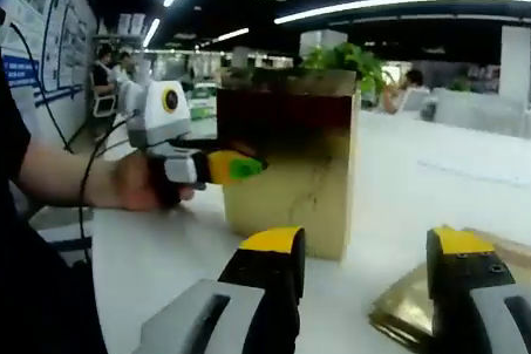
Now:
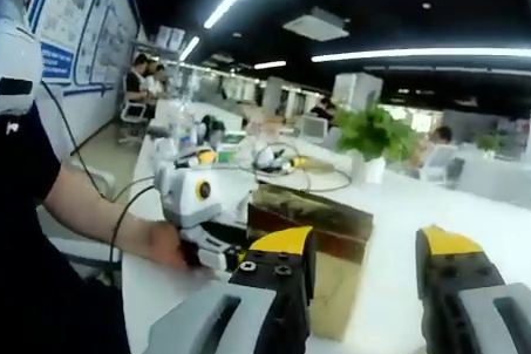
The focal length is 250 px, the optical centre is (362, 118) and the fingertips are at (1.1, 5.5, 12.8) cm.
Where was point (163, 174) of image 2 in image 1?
[126, 93]
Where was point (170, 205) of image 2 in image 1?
[135, 124]
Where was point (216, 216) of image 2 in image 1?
[185, 134]
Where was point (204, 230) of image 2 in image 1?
[172, 146]
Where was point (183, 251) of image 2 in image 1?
[153, 186]
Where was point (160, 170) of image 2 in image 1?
[123, 92]
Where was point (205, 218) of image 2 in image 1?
[173, 135]
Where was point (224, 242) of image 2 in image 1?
[192, 148]
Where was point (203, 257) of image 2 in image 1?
[171, 170]
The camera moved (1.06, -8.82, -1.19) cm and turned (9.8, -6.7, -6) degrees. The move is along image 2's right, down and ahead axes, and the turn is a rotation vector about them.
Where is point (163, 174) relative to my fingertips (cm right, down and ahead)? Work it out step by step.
Match in image 1: (126, 93)
Lens distortion: too large to triangulate
Estimated depth ≈ 21.8 cm
Right of the camera ≈ -23.4 cm
Down from the camera ≈ 6.6 cm
From the fingertips = (right, down, depth) − fingertips = (-23.4, 6.6, 21.8) − (1.1, 5.5, 12.8) = (-24.5, 1.1, 9.0) cm
Would the fingertips close on that exact spot? no
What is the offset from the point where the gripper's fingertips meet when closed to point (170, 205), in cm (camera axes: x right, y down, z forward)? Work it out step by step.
Match in image 1: (135, 124)
Lens distortion: too large to triangulate
Estimated depth ≈ 21.4 cm
Right of the camera ≈ -22.5 cm
Down from the camera ≈ 10.3 cm
From the fingertips = (right, down, depth) − fingertips = (-22.5, 10.3, 21.4) − (1.1, 5.5, 12.8) = (-23.6, 4.8, 8.6) cm
Would the fingertips close on that exact spot? no
